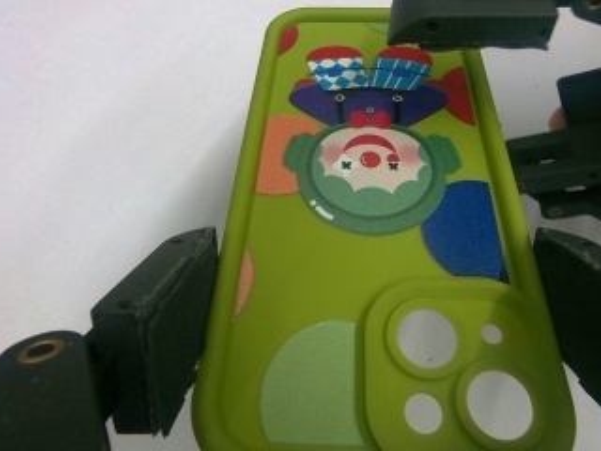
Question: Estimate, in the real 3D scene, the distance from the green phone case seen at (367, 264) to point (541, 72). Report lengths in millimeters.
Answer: 245

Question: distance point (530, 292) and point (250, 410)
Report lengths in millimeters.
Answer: 59

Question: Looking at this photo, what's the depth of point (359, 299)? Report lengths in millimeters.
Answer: 82

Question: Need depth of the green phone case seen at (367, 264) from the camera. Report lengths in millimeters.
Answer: 86

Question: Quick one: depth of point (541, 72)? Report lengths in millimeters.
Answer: 252

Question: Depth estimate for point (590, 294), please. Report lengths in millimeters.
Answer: 68

